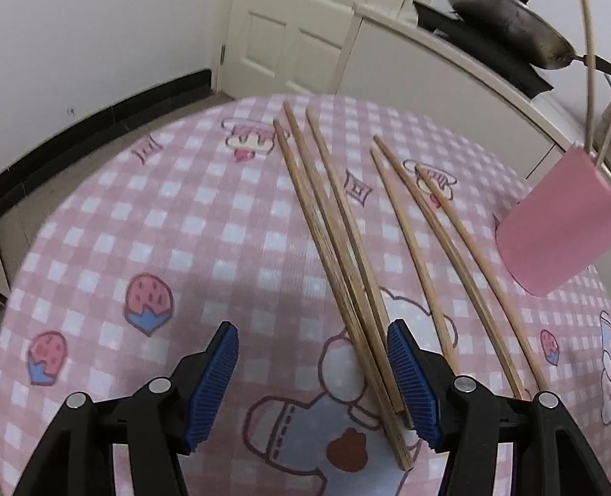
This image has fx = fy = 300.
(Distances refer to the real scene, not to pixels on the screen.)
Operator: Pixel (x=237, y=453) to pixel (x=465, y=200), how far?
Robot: about 9.7 inches
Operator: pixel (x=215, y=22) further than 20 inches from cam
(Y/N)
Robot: Y
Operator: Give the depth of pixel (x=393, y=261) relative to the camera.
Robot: about 7.1 inches
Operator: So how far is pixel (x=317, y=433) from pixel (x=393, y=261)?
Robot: about 4.3 inches
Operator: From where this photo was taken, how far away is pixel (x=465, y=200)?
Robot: about 9.2 inches
